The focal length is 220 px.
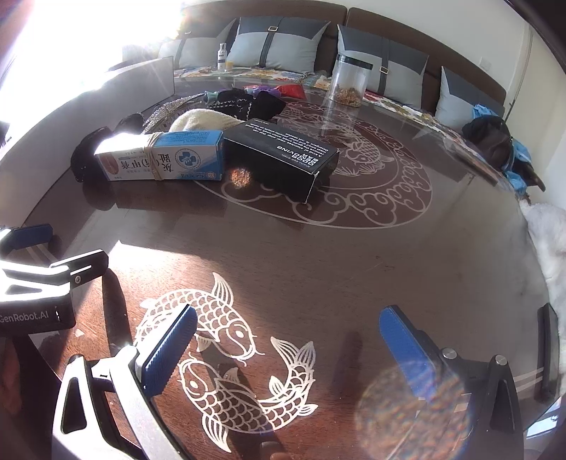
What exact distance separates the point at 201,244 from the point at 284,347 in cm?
8.9

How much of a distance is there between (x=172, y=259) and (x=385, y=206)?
0.636ft

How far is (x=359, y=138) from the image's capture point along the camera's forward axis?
0.958 ft

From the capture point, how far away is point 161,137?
15.2 cm

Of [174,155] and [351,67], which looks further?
[351,67]

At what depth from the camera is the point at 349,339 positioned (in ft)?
0.39

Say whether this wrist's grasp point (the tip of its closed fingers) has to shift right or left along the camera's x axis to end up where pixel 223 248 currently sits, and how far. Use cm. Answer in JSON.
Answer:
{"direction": "left", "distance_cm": 4.5}

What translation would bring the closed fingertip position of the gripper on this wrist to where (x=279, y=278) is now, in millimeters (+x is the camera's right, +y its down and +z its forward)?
(-6, -14, 10)

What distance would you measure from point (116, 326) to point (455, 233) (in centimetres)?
32.5

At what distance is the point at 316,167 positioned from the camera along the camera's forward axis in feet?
0.53

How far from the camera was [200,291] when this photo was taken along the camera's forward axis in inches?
4.95

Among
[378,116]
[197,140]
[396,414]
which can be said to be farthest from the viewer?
[378,116]

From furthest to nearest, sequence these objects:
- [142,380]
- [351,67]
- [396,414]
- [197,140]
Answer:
1. [351,67]
2. [197,140]
3. [396,414]
4. [142,380]

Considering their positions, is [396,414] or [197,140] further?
[197,140]

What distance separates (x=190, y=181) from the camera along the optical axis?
184mm

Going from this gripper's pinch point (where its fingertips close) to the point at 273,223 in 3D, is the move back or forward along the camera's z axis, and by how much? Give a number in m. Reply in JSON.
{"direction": "forward", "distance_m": 0.037}

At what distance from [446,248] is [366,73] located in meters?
0.41

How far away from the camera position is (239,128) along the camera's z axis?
0.615 feet

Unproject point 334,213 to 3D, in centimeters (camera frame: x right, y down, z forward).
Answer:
(4.0, -2.4, 18.1)

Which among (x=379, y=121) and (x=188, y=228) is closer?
(x=188, y=228)

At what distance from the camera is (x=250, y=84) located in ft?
1.44

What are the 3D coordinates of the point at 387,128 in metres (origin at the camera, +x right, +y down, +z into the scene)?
(0.200, -0.226, 0.356)

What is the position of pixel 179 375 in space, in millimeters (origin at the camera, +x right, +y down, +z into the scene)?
(-59, 73, 93)

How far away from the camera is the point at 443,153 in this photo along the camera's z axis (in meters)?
0.36

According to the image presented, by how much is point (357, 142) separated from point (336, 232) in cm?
18.8

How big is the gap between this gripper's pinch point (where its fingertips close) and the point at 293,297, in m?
0.005

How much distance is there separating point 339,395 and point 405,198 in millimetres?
206
